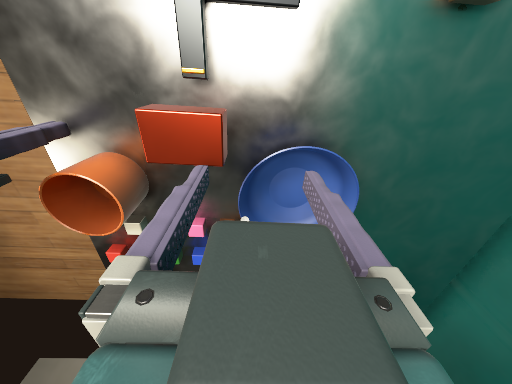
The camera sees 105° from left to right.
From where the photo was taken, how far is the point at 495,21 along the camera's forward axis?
0.207 metres

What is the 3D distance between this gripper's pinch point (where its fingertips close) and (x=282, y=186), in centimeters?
13.5

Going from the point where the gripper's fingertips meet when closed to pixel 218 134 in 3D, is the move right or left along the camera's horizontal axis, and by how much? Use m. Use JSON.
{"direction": "left", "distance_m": 0.035}

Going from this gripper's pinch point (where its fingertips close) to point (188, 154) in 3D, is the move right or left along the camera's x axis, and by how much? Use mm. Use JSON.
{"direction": "left", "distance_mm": 65}

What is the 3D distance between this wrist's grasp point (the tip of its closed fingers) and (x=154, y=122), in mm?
101

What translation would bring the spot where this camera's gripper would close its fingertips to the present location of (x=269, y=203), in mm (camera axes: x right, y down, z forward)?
(21, 31, 141)

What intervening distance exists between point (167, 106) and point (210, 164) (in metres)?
0.067

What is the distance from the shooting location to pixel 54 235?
1.599 metres

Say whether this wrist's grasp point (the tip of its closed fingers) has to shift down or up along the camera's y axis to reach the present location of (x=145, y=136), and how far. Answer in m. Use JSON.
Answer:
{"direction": "up", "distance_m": 0.037}

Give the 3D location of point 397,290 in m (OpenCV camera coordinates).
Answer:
(0.051, 0.035, 0.070)

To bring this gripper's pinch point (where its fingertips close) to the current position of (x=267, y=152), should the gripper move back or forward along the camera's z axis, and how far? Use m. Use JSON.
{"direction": "forward", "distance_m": 0.108}

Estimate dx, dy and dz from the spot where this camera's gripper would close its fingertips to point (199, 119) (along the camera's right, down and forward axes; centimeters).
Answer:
(-5.0, -5.0, 0.2)

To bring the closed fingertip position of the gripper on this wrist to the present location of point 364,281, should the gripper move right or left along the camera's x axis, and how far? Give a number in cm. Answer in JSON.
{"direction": "right", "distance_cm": 3.4}

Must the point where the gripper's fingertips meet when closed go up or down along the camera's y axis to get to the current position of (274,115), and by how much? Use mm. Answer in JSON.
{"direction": "up", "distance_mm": 85}

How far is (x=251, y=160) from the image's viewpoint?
28.2 cm

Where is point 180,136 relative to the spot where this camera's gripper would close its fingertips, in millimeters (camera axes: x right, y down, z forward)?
(-69, -37, 9)

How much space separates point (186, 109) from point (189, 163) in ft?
0.160

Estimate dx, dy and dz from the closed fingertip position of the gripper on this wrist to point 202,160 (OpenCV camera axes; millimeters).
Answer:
(-52, -18, 21)

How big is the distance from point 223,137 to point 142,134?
72 millimetres

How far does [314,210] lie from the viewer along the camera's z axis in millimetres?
138
